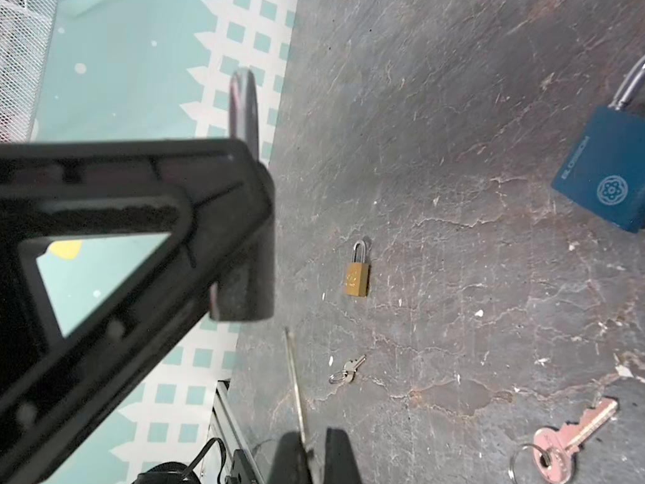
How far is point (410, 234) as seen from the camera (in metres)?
0.288

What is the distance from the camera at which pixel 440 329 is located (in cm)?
24.6

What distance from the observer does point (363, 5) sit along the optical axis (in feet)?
1.408

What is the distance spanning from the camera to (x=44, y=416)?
0.202 feet

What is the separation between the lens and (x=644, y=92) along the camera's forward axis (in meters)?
0.160

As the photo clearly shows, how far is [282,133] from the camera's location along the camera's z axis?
636 millimetres

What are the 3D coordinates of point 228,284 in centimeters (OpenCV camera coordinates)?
(-1.7, 0.7, 7.6)

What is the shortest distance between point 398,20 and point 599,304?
0.279m

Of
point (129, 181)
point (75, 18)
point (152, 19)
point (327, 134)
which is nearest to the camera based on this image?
point (129, 181)

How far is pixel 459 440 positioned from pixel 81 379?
203 millimetres

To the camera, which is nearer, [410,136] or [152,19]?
[410,136]

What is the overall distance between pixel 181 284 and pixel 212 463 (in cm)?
62.6

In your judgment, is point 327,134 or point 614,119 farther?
point 327,134

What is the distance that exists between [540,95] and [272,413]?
0.397 meters

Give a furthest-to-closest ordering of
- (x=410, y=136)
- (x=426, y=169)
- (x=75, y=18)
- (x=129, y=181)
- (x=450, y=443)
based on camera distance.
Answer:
(x=75, y=18), (x=410, y=136), (x=426, y=169), (x=450, y=443), (x=129, y=181)

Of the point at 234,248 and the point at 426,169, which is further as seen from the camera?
the point at 426,169

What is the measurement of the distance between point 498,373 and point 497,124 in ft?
0.400

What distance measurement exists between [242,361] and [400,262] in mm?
405

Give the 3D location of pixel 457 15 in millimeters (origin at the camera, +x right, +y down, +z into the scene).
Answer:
(91, -144, 279)

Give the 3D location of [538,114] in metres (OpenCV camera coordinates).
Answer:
(0.106, -0.059, 0.205)

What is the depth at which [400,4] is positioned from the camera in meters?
0.354

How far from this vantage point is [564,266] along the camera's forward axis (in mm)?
182

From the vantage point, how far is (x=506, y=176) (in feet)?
0.715
